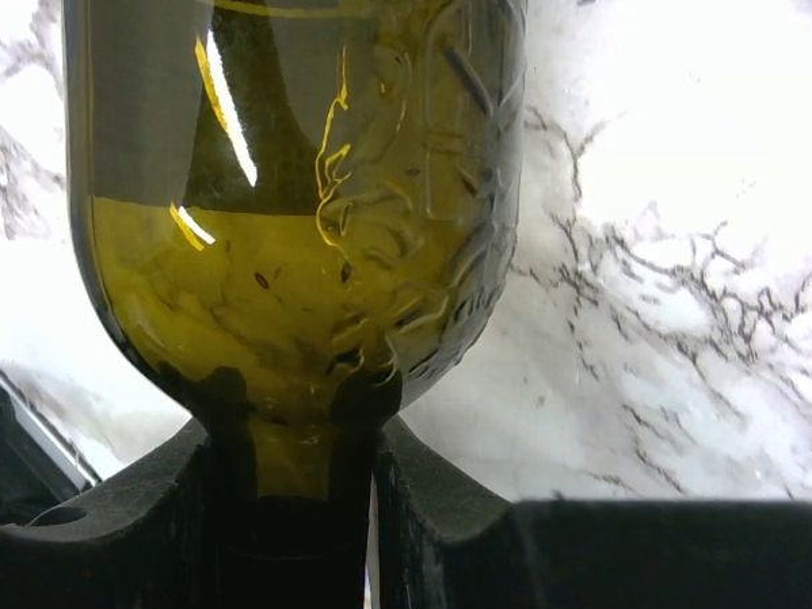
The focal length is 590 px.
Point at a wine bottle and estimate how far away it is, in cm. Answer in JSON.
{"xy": [292, 128], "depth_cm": 7.9}
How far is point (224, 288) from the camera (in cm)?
8.5
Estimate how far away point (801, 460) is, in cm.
15.4
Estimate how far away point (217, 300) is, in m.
0.09
